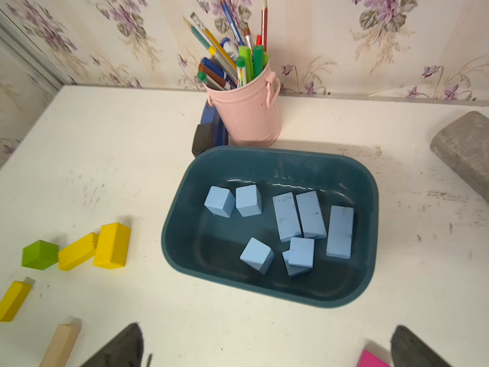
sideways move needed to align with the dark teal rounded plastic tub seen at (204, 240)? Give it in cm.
Left by 9.4 centimeters
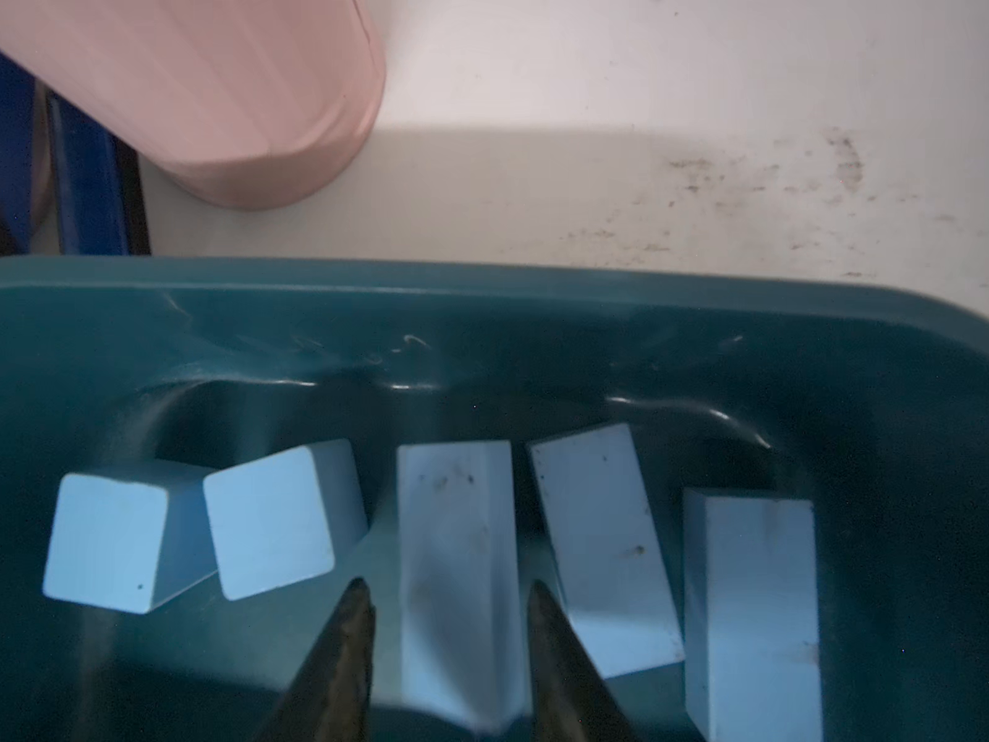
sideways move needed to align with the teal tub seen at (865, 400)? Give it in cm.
Right by 9.6 centimeters
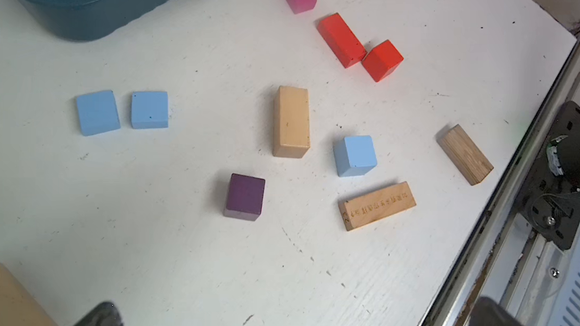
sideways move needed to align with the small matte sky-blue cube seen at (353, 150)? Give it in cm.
Right by 5.4 centimeters
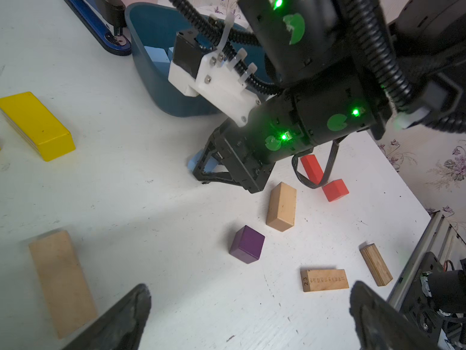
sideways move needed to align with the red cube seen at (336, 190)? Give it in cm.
Right by 15.5 centimeters
